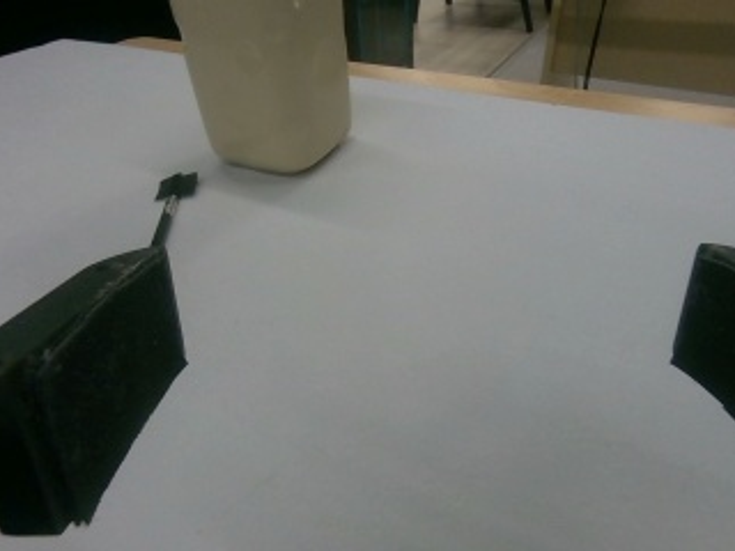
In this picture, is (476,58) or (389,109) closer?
(389,109)

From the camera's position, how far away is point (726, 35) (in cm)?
118.6

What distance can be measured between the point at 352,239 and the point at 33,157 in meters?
0.270

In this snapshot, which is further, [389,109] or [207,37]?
[389,109]

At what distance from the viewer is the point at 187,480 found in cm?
17.0

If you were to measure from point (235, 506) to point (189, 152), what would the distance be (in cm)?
27.7

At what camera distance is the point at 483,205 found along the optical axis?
0.935ft

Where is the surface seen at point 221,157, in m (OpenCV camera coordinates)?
(-0.098, -0.080, 0.342)

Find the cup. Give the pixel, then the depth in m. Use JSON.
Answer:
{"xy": [267, 79], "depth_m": 0.285}

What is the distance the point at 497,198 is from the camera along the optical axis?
29.0cm

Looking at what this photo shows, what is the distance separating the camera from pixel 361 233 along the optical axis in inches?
10.73

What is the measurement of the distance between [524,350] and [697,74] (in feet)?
4.777

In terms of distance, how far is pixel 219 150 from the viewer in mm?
337

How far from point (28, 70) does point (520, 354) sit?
603mm

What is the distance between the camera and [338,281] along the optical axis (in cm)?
24.3

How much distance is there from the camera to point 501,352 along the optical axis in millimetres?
200

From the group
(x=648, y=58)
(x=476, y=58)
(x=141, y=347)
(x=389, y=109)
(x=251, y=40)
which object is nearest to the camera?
(x=141, y=347)

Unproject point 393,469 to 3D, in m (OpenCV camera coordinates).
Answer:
(0.009, 0.065, 0.166)
